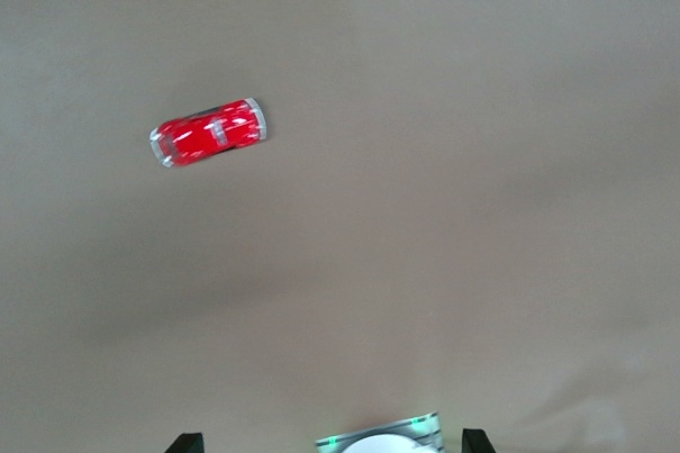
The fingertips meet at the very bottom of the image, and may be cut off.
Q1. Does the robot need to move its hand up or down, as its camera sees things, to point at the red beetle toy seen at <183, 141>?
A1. up

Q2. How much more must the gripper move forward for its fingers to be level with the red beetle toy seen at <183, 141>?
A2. 30.1 cm

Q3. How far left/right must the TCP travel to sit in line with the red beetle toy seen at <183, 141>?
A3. 17.6 cm to the left

